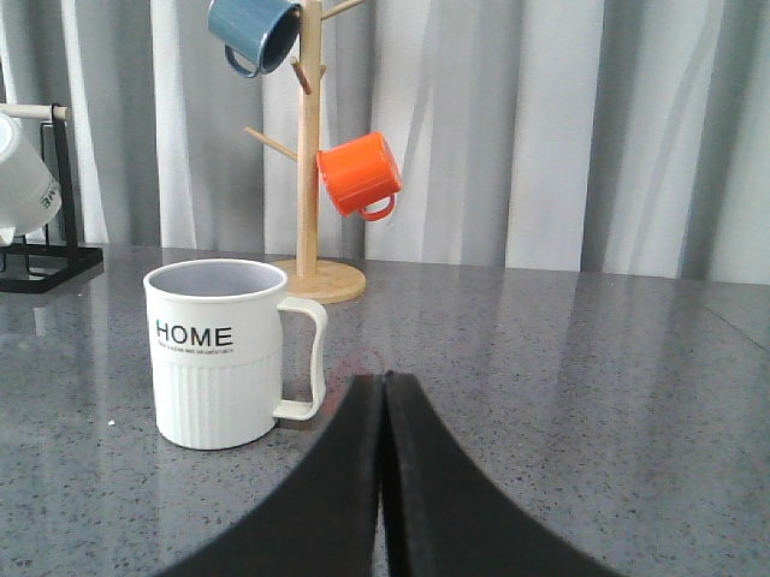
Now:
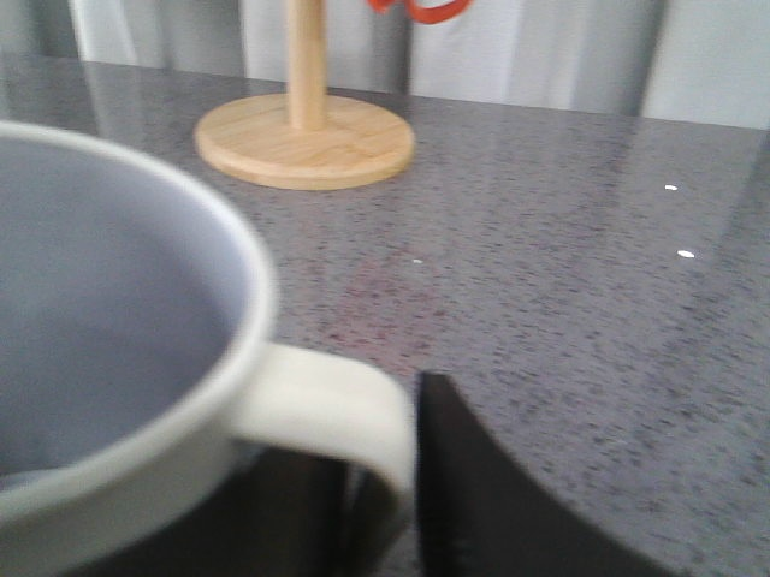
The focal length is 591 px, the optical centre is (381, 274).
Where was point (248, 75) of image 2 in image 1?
[265, 252]
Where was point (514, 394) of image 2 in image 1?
[405, 371]
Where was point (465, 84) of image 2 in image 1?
[397, 252]
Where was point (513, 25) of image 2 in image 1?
[421, 219]
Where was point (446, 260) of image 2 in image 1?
[381, 331]
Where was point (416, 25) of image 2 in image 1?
[367, 222]
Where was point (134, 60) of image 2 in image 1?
[195, 246]
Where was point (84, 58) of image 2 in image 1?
[165, 245]
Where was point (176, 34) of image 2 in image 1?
[222, 230]
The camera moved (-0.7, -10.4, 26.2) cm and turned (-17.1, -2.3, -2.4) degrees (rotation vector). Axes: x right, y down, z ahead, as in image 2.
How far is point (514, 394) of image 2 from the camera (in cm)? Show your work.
In image 1: (405, 371)
Lens distortion: small
Corrected for the turn = (405, 371) rotated by (17.1, 2.3, 2.4) degrees = (428, 195)
Shift in y = 195 - 394 = -199 px
Pixels from centre = 195 - 274 = -79 px
Depth = (focal length * move down - pixels from centre * move ahead) / shift = (591 * (-10.4) - (-79) * 26.2) / (-199) = (-6146.4 - (-2069.8)) / (-199) = -4076.6 / (-199) = 20.5 cm
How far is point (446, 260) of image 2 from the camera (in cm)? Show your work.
In image 1: (381, 331)
Lens distortion: small
Corrected for the turn = (381, 331) rotated by (17.1, 2.3, 2.4) degrees = (406, 153)
Shift in y = 153 - 260 = -107 px
Pixels from centre = 153 - 274 = -121 px
Depth = (focal length * move down - pixels from centre * move ahead) / shift = (591 * (-10.4) - (-121) * 26.2) / (-107) = (-6146.4 - (-3170.2)) / (-107) = -2976.2 / (-107) = 27.8 cm
